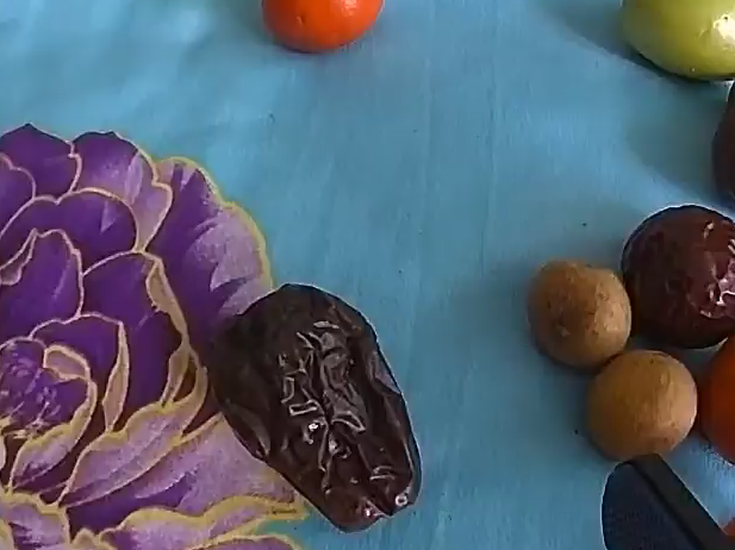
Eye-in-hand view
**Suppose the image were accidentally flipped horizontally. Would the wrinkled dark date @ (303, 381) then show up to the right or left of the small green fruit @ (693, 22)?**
right

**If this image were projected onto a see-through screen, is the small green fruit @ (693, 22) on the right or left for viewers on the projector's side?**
right

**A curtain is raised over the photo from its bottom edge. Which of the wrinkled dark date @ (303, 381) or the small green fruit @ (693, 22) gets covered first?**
the wrinkled dark date

